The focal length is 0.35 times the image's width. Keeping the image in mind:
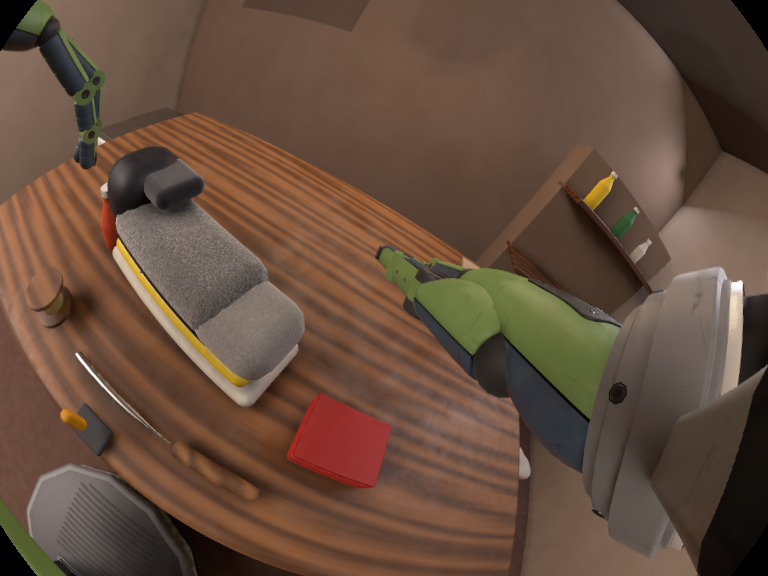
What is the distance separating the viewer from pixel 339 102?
4.356 ft

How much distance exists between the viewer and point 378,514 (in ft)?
1.071

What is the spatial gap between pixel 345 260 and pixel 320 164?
123.2 centimetres

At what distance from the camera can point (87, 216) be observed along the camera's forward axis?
345 mm

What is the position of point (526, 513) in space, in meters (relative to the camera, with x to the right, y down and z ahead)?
(0.886, 1.402, 1.109)

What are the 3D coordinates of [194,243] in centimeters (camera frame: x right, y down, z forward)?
(-24.5, -5.8, 28.9)

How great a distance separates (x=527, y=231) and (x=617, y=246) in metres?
0.476

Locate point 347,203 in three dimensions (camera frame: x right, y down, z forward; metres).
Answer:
(-0.119, -0.277, 0.855)

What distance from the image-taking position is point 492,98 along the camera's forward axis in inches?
44.19

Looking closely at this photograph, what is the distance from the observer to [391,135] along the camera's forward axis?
4.594ft

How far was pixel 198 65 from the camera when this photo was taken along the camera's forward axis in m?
1.216

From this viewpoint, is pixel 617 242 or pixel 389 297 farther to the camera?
pixel 617 242

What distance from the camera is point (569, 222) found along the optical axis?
112.9 cm

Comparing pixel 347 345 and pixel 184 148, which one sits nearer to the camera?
pixel 347 345

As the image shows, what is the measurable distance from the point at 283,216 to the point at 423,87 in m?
1.136

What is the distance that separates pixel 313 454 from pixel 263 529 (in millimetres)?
146

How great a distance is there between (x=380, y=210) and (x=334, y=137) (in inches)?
35.54

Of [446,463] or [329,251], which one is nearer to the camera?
[446,463]

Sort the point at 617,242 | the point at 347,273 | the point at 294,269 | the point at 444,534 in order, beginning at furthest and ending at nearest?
1. the point at 617,242
2. the point at 347,273
3. the point at 294,269
4. the point at 444,534

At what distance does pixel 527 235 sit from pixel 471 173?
49.0cm

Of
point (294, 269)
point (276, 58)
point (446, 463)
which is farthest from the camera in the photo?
point (276, 58)

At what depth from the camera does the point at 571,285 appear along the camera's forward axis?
1.334 metres

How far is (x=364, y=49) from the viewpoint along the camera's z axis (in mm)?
1094
